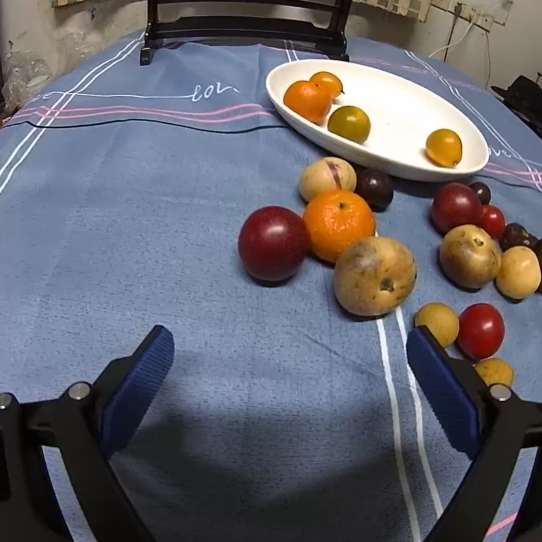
Can the hand, opened 2.5 cm, get around the dark red plum @ (273, 242)? Yes or no?

no

how far apart the cherry tomato @ (481, 330) and the tan fruit @ (374, 275)
Measure in centimeters.

~7.1 cm

Need the farther of the white oval dish @ (394, 113) and the blue striped tablecloth @ (88, 250) from the camera.

the white oval dish

whats closer to the camera the dark framed round screen @ (249, 24) or the cherry tomato @ (481, 330)

the cherry tomato

